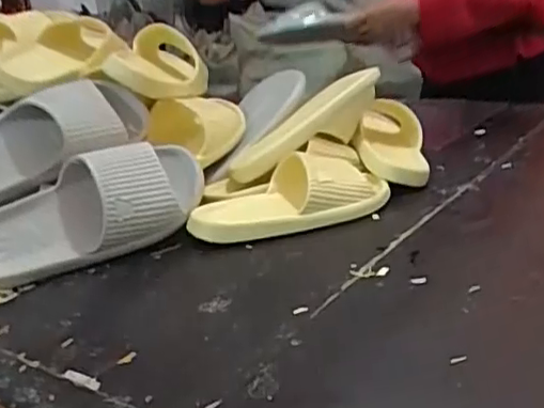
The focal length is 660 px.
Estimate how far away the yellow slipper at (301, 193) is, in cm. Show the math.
Edges: (186, 226), (386, 181)
True size across the view ≈ 24.3 cm
Size in pixels = √((386 - 186)² + (226 - 181)²) = 205 px
Distance = focal length × true size / size in pixels = 660 × 24.3 / 205 = 78.2 cm
